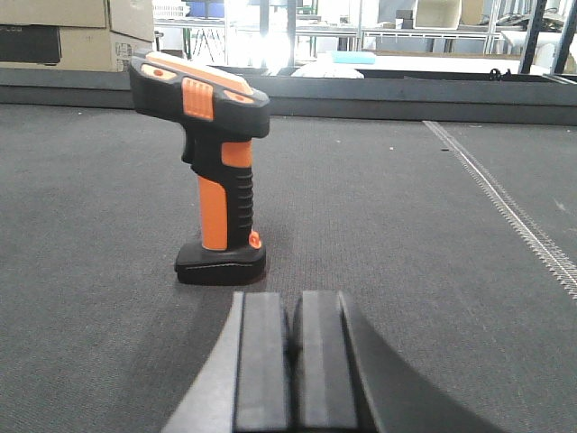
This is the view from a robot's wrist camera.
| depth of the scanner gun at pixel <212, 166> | 34.6 centimeters. |
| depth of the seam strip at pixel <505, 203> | 56.3 centimeters. |
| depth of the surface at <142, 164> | 67.1 centimeters. |
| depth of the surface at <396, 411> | 6.8 centimeters. |
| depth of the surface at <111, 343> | 31.9 centimeters. |
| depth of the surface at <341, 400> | 7.6 centimeters. |
